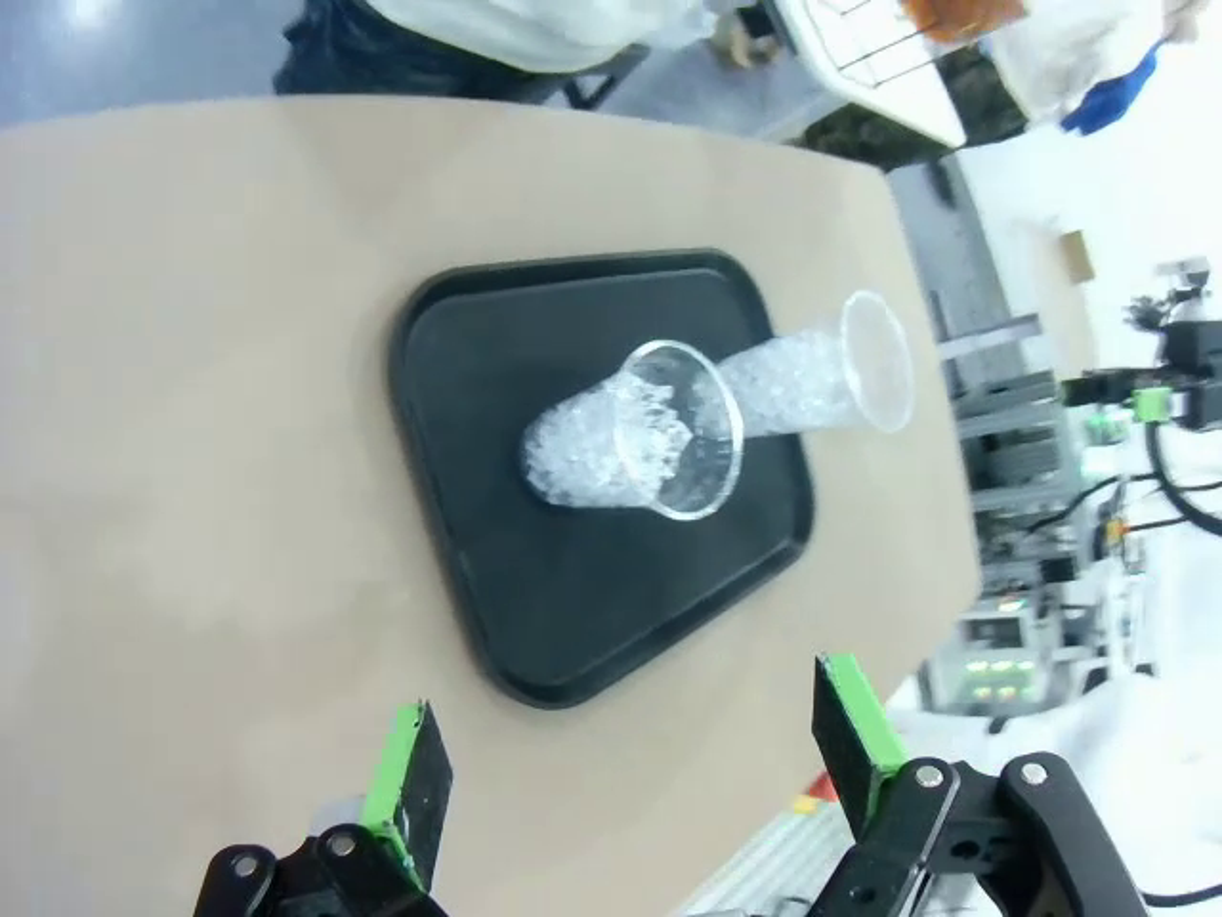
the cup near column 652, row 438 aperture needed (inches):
4.4
